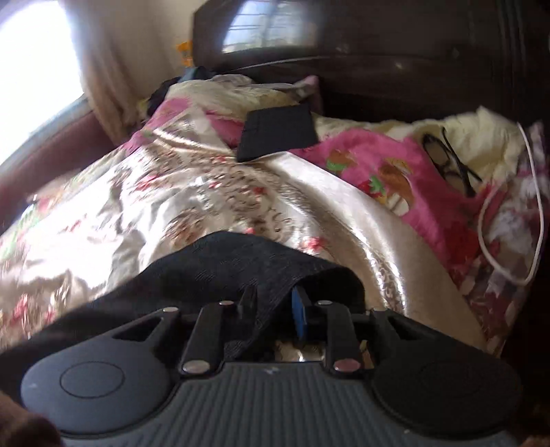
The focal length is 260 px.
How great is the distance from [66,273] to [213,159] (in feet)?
1.321

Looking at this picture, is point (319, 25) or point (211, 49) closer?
point (319, 25)

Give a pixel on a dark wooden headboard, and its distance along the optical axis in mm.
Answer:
(378, 61), 442 mm

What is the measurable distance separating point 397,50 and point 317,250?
46.0 centimetres

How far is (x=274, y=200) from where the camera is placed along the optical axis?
1.264 feet

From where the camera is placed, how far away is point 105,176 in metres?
0.736

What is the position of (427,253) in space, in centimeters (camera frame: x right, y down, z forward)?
(13.5, 1.8, 19.3)

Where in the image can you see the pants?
(234, 264)

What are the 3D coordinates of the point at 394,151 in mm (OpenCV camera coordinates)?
(157, -103, 290)

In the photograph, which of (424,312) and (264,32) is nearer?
(424,312)

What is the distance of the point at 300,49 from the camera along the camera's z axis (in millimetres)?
617

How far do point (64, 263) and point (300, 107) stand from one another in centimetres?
68.3

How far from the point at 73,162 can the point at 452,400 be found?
237.0 cm

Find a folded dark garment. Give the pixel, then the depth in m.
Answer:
(278, 132), 0.526 m

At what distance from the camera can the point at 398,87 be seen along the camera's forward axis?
0.442 metres

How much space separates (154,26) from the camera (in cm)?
154.0

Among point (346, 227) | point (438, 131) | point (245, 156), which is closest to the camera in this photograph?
point (346, 227)

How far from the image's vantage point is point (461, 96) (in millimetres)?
322

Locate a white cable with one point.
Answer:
[541,216]

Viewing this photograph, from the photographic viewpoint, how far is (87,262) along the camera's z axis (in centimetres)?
39.9

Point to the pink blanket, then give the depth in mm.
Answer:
[395, 171], 261 mm

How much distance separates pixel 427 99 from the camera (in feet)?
1.306
